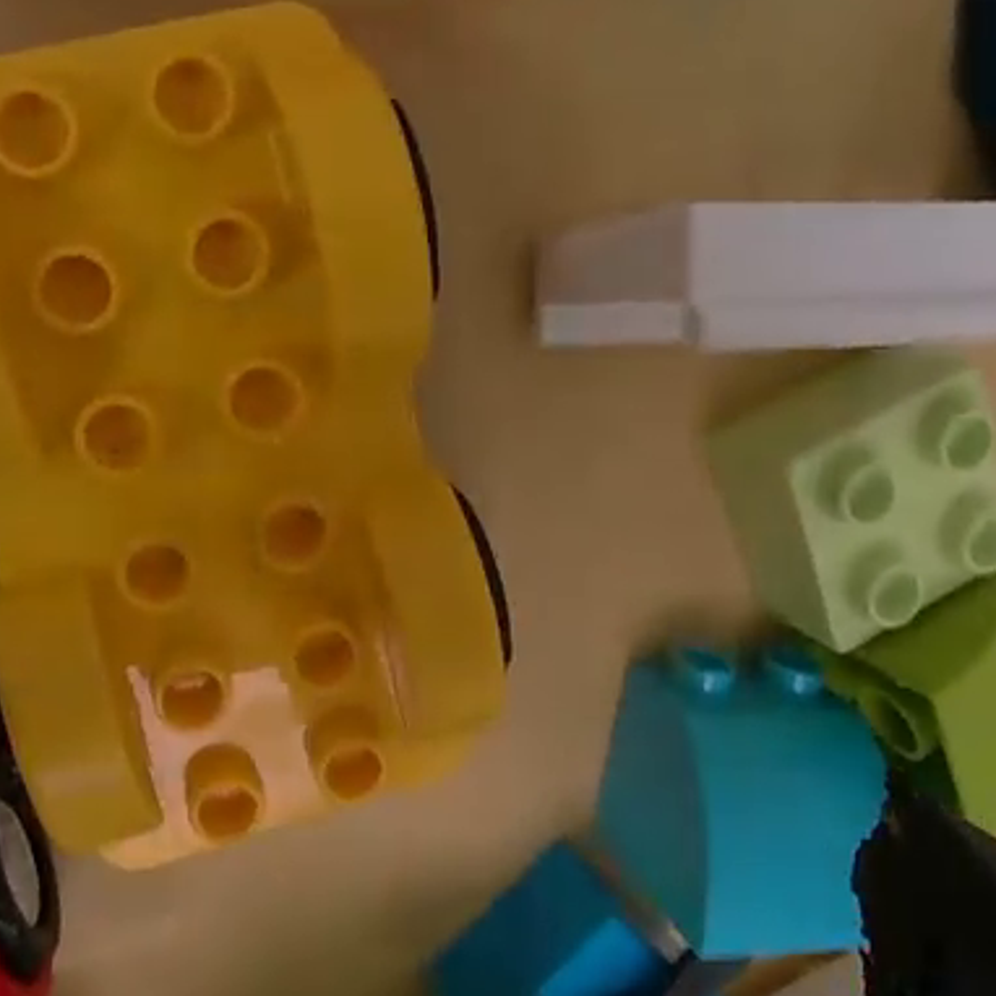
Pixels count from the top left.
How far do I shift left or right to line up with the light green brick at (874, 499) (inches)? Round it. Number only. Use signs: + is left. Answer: -3
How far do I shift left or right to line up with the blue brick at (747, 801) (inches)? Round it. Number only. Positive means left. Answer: -2
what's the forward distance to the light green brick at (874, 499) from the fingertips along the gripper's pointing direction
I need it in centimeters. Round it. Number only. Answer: 6
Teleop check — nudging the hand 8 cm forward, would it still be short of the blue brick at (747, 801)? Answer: No
